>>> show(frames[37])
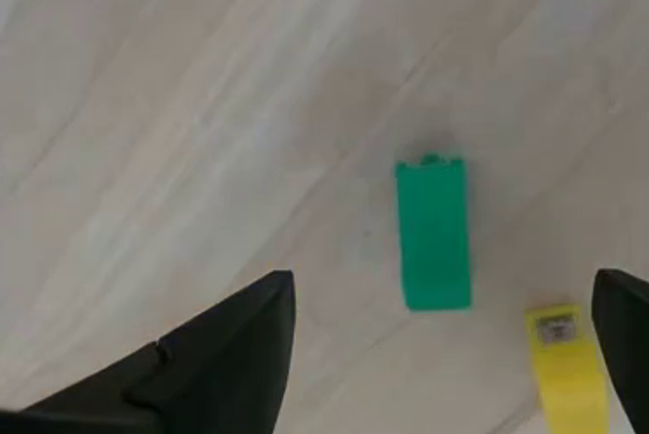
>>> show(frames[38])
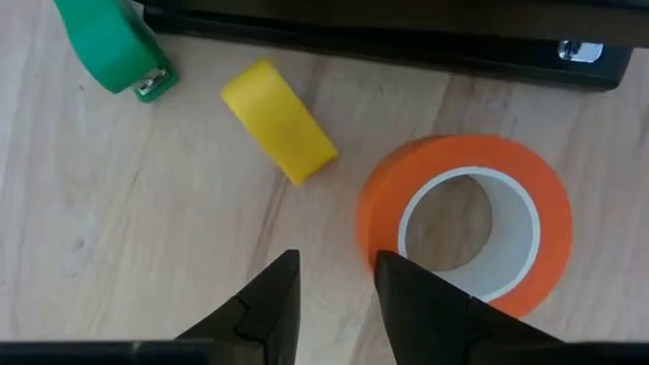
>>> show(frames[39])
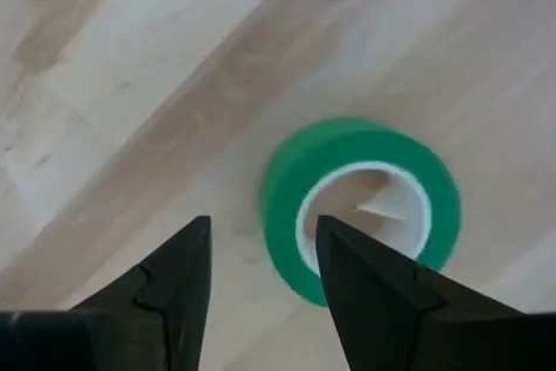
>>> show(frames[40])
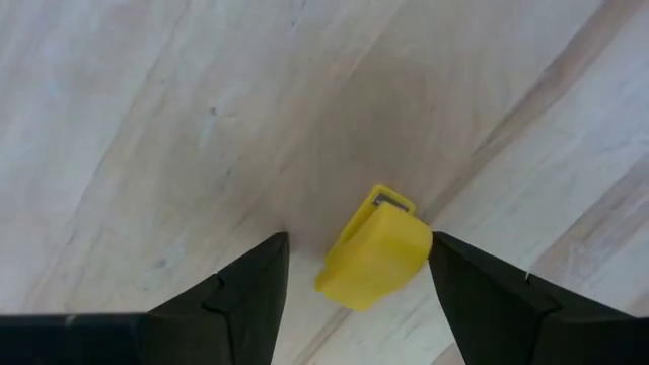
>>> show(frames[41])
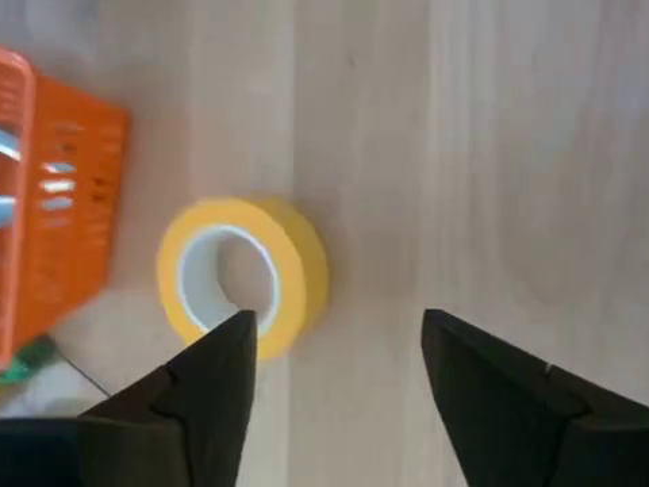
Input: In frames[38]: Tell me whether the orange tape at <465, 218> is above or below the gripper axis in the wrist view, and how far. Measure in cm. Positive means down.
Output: -0.4
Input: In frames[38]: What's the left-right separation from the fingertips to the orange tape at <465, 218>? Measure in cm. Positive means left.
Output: -4.7
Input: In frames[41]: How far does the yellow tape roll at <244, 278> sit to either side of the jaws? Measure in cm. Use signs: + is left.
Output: 3.2
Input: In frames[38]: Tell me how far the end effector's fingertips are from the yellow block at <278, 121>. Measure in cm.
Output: 4.5
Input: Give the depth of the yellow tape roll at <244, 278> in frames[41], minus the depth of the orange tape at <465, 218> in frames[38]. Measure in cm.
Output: 5.1
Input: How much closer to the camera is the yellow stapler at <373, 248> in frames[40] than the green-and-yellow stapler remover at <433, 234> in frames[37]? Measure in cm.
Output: 4.4
